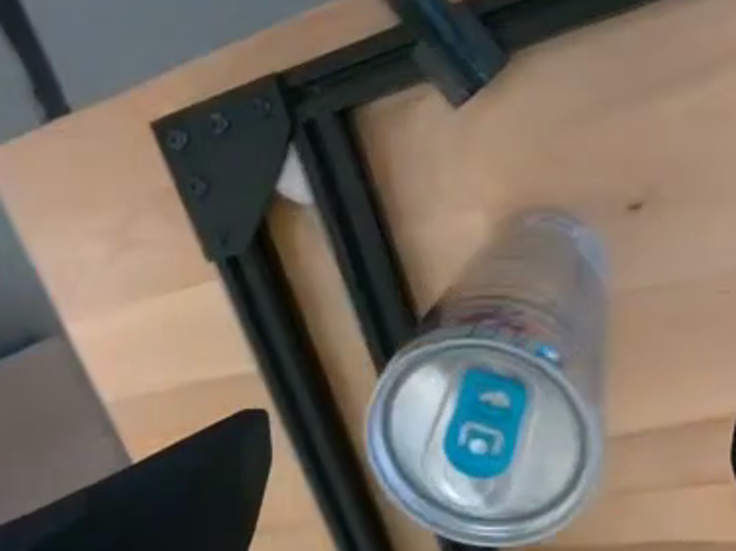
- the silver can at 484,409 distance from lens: 13.6 centimeters
